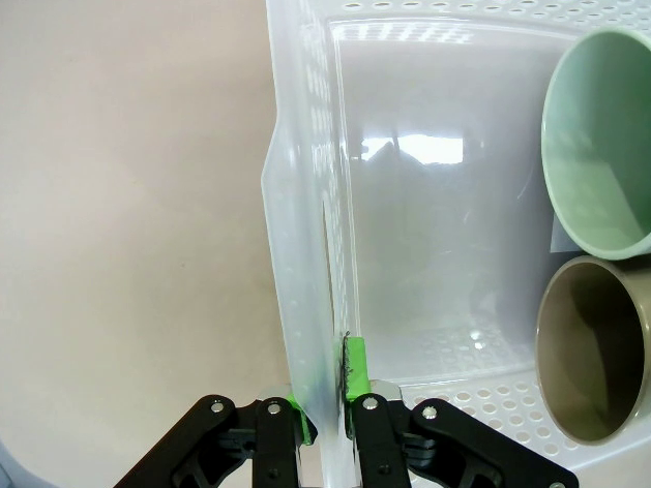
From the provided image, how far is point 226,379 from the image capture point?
0.22 metres

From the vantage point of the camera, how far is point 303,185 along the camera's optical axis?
0.09m

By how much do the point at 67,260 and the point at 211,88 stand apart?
0.488 feet

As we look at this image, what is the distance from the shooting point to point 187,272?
0.20 metres

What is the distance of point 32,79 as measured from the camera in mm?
171

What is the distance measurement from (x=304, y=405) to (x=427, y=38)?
0.15 meters

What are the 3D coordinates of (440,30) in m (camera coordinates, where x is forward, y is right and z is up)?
(0.145, 0.052, 0.097)

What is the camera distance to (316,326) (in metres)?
0.10

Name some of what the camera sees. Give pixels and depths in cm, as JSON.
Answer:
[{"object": "mint cup", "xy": [607, 142], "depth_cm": 14.0}]

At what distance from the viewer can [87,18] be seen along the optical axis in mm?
158

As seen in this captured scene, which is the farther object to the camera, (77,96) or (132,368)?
(132,368)

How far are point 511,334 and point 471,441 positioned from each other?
13.1 cm

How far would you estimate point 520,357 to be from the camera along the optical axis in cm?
19.6

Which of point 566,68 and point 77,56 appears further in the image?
point 77,56

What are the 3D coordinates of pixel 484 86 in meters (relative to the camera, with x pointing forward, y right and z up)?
(0.151, 0.073, 0.072)

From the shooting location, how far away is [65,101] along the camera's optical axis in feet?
0.57

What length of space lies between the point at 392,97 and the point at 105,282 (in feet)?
0.65

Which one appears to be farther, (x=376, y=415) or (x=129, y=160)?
(x=129, y=160)
